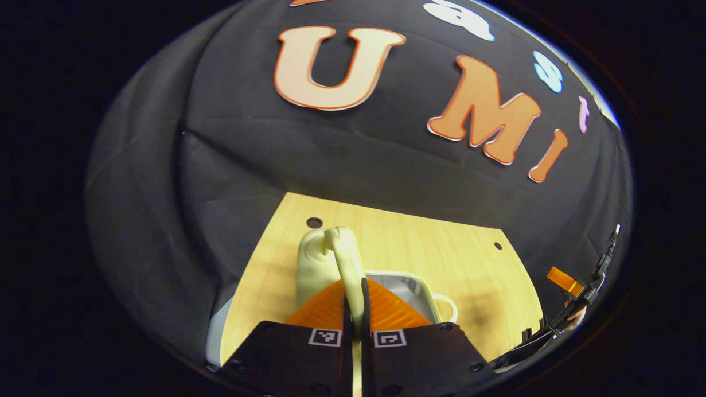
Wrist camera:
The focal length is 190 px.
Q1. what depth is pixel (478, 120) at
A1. About 445 millimetres.

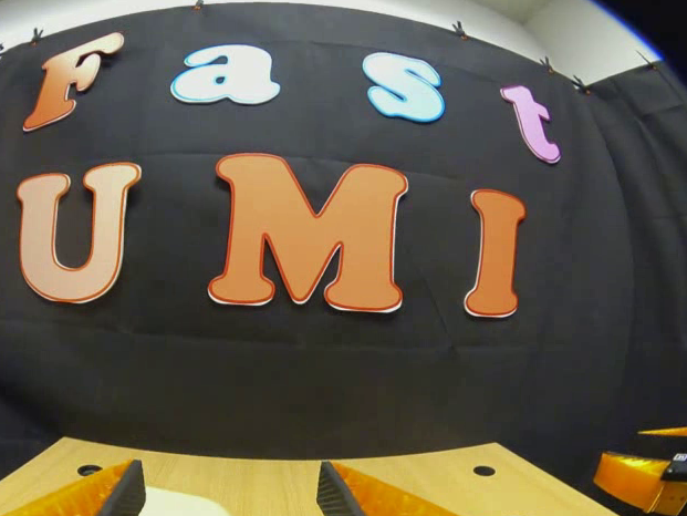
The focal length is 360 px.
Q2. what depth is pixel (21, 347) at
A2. About 496 millimetres.

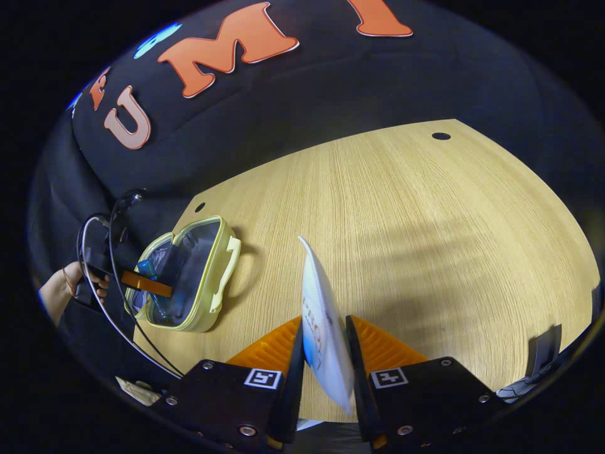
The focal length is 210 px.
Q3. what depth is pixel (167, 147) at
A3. About 540 millimetres.

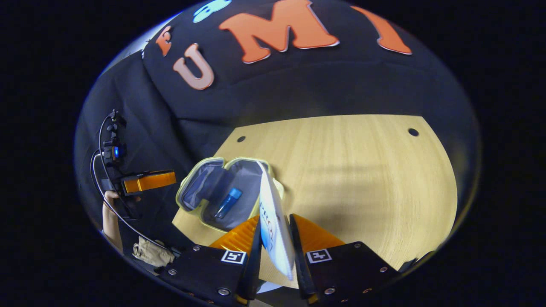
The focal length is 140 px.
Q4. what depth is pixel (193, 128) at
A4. About 855 millimetres.

